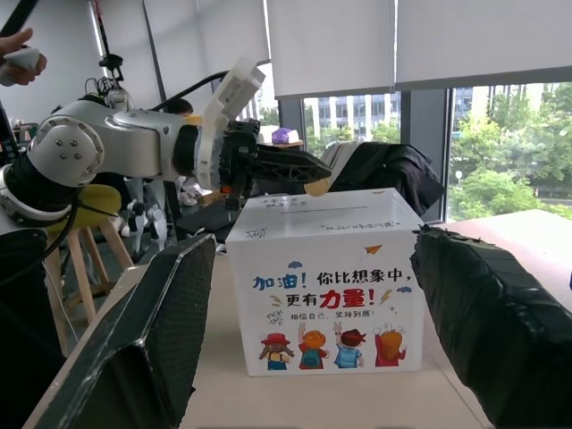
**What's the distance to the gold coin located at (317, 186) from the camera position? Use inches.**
~14.1 in

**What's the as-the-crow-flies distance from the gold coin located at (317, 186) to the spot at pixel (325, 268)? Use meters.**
~0.092 m

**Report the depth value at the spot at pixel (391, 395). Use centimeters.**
~30.6 cm

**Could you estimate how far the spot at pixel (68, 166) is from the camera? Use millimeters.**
~306 mm

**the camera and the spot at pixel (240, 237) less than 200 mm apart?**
no

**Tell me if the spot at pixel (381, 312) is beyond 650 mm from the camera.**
no

